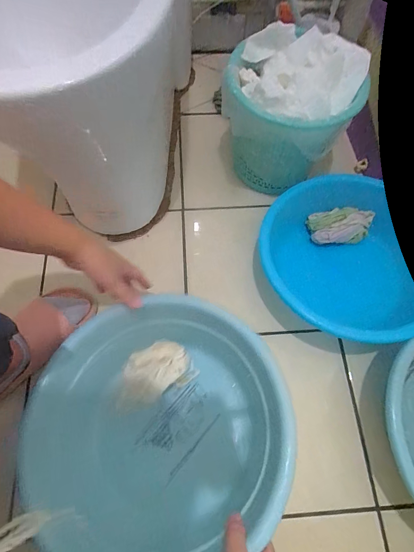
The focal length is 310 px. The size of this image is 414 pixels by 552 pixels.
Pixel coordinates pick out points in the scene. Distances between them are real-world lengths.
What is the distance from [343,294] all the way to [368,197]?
222 mm

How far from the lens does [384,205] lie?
688mm

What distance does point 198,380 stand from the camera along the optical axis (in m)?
0.564

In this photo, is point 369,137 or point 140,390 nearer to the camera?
point 140,390

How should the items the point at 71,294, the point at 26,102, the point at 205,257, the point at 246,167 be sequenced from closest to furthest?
1. the point at 26,102
2. the point at 71,294
3. the point at 246,167
4. the point at 205,257

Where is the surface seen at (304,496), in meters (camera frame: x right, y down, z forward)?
(0.200, 0.452, 0.635)

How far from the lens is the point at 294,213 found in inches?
26.12

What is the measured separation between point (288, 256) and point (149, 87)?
0.401m

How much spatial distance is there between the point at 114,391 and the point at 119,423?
2.13 inches

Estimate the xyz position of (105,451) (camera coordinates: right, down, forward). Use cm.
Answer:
(-16.9, 29.2, 51.4)

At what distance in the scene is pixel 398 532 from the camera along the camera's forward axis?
1.752 ft

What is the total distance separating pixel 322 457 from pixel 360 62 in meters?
0.776

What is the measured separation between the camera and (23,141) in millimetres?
431

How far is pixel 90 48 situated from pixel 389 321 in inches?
43.10

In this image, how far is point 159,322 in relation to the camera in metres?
0.548

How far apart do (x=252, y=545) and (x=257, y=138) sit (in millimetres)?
619

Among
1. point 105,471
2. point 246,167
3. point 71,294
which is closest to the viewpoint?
point 105,471

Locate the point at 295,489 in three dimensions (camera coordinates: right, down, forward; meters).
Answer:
(0.187, 0.448, 0.650)

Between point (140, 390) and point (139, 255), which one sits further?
point (139, 255)

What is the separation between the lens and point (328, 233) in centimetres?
67.1

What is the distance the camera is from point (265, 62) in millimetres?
621

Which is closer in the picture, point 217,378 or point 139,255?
point 217,378

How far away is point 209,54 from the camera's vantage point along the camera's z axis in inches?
36.59
